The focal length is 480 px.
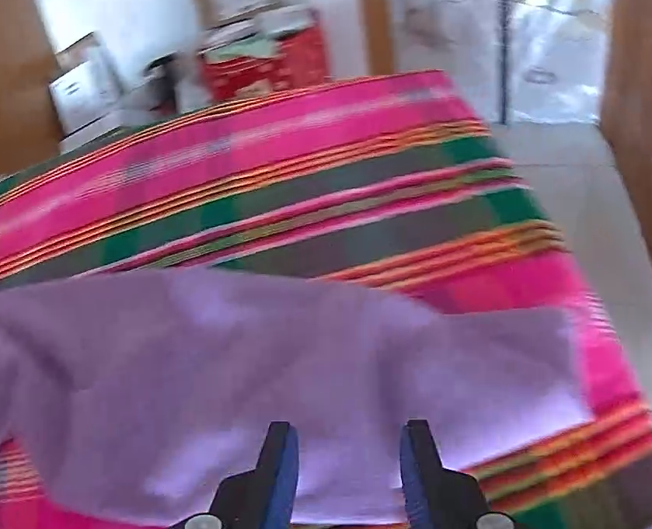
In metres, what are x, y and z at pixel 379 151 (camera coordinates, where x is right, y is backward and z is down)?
(0.042, -0.369, -0.089)

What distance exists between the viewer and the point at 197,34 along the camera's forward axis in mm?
1236

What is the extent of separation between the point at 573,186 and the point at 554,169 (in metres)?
0.103

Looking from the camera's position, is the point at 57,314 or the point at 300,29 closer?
the point at 57,314

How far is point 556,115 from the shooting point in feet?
5.236

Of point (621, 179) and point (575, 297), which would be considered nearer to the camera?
point (575, 297)

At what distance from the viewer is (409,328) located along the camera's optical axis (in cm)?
21.3

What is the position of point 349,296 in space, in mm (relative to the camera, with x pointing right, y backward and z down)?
(12, -236, 16)

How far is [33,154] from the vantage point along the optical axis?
46.14 inches

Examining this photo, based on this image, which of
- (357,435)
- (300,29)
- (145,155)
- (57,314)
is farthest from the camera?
(300,29)

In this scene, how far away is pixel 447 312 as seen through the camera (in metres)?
0.246

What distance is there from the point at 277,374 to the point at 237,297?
0.067 m

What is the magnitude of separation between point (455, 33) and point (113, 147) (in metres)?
1.338

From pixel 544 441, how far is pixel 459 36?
61.39 inches

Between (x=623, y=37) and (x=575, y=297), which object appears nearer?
(x=575, y=297)

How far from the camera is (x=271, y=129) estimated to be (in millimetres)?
427

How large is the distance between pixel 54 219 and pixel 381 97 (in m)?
0.331

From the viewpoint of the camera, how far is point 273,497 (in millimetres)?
86

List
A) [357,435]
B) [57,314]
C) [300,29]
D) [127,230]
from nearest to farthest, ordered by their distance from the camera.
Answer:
[357,435], [57,314], [127,230], [300,29]

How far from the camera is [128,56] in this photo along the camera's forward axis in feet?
4.205

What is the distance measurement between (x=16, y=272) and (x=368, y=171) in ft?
1.016

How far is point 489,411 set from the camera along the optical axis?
7.04 inches

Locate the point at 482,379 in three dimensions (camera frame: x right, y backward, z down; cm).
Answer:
(6.5, -18.8, 4.8)
